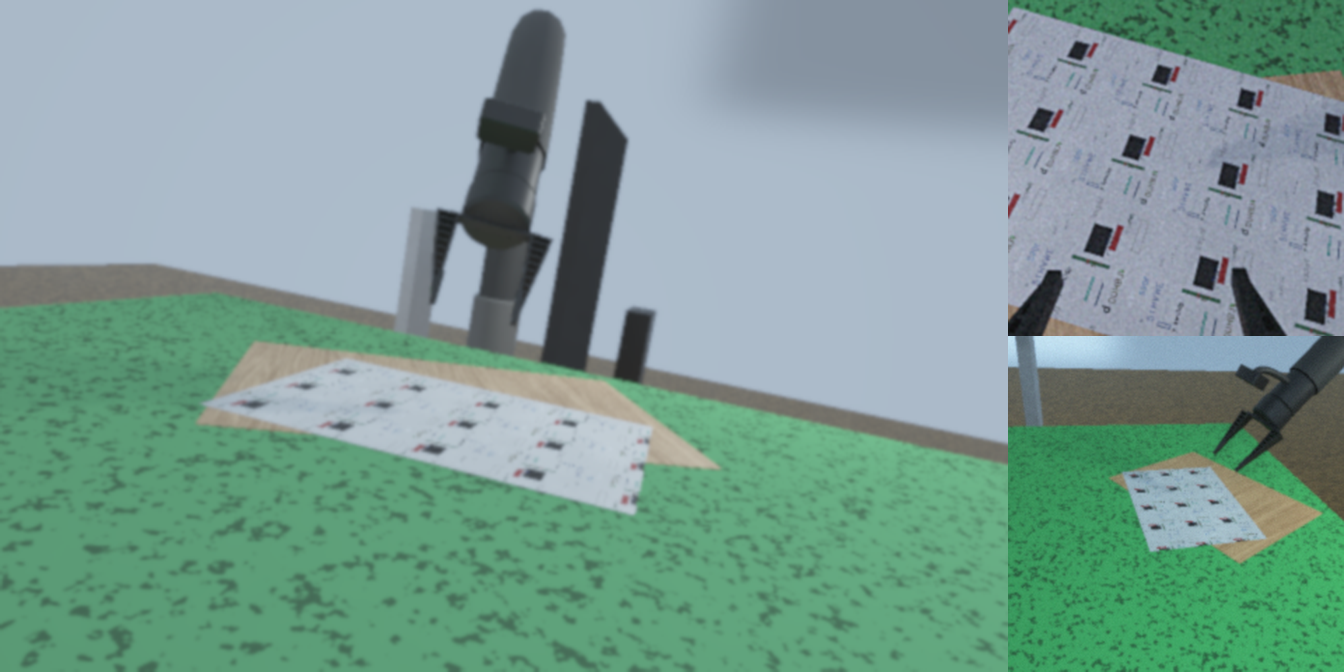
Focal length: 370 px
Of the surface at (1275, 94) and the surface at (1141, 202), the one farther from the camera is the surface at (1275, 94).
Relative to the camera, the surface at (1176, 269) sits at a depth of 22.2 centimetres.
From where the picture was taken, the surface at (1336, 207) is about 25.2 centimetres away.
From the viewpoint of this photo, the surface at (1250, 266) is 22.8 centimetres away.
